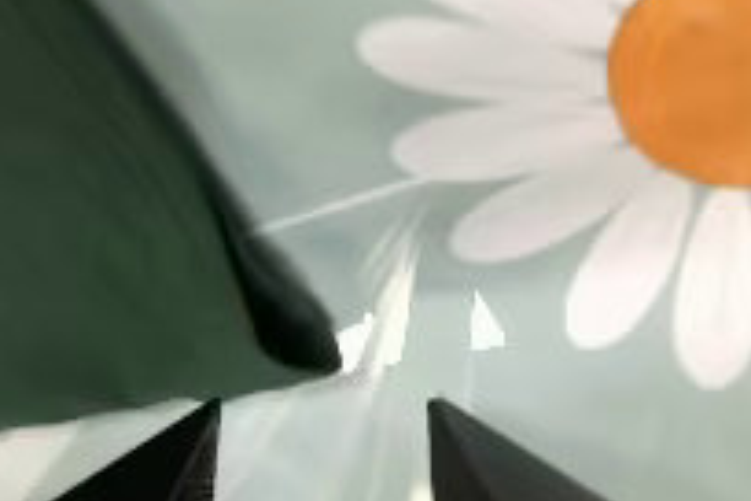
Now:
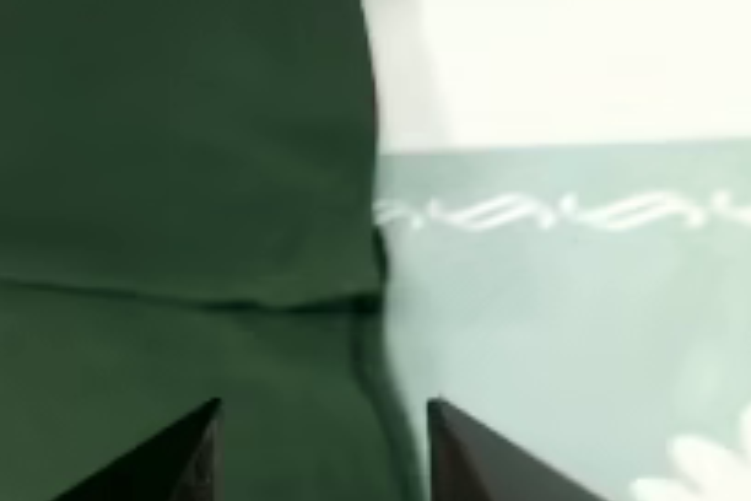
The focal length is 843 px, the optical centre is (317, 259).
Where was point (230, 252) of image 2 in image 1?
out of view
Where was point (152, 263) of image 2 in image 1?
out of view
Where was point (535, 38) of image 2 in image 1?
out of view
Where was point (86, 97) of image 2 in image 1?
out of view
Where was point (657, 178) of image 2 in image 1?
out of view
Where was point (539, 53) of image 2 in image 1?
out of view
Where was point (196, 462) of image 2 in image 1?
on the gripper
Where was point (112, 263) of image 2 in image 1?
out of view
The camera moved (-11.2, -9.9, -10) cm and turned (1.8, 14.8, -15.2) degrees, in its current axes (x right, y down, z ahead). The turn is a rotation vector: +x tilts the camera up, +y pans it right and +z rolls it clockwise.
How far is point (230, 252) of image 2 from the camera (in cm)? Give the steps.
Same point in image 1: out of view, so can't triangulate
Depth by eye ≈ 28.4 cm
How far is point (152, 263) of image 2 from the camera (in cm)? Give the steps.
Same point in image 1: out of view, so can't triangulate
Depth by eye ≈ 29.8 cm
